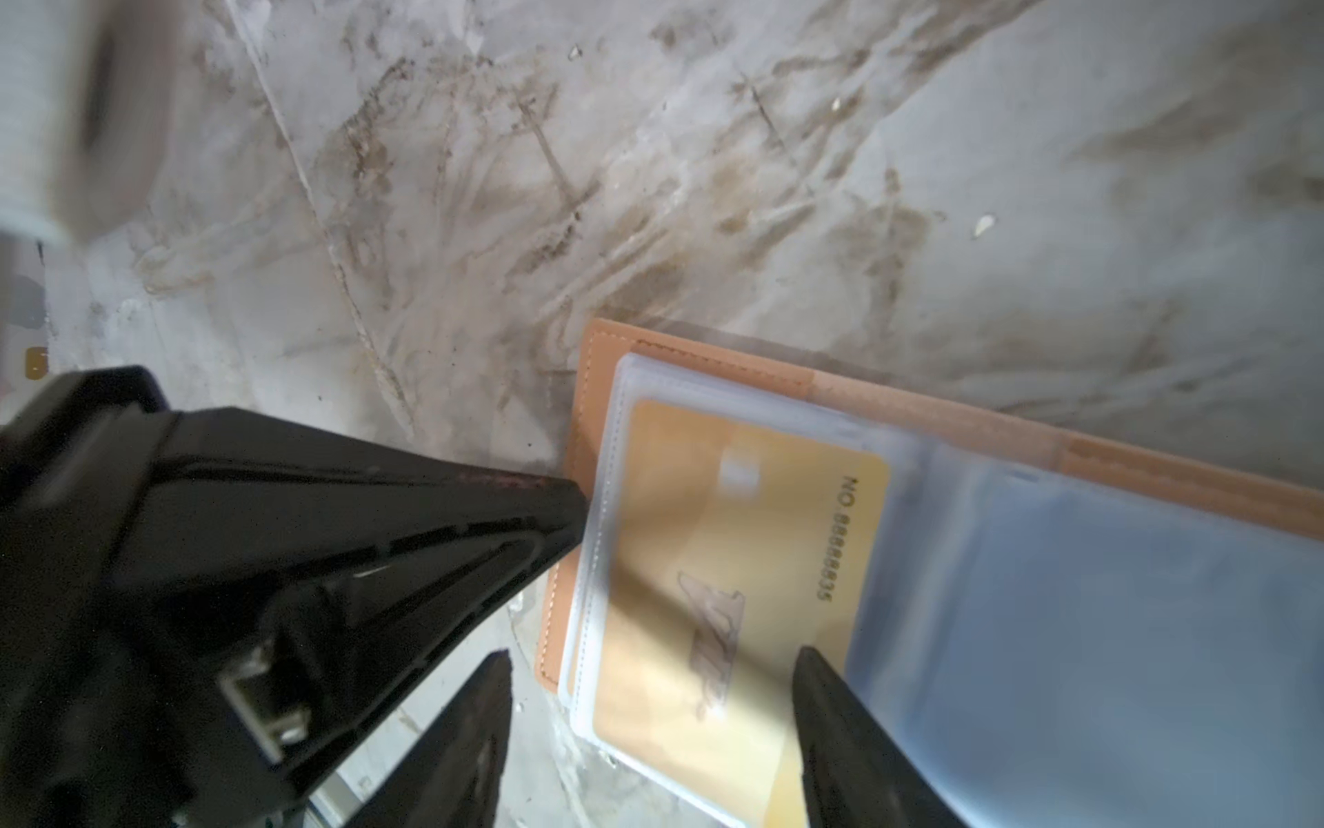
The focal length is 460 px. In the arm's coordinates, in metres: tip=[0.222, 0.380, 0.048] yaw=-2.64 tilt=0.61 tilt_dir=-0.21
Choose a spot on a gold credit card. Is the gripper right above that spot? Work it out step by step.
Gold credit card: pixel (716, 575)
Going straight down, the gripper lands at: (688, 637)
Gap right in the image: about 0.007 m
Gap up in the image: about 0.015 m
Image right, in the arm's axes = (cos(yaw), sin(yaw)) = (cos(-2.64), sin(-2.64)) = (-0.877, -0.481)
Image up, in the arm's axes = (-sin(yaw), cos(yaw)) = (0.481, -0.877)
Move = gap right * image right + gap up * image up = 0.007 * (-0.877, -0.481) + 0.015 * (0.481, -0.877) = (0.001, -0.017) m
New position = tip + move = (0.222, 0.380) + (0.001, -0.017) = (0.223, 0.363) m
Distance to move = sqrt(0.001^2 + (-0.017)^2) = 0.017 m
Lined up (within 0.02 m)? 0.017 < 0.02, so yes
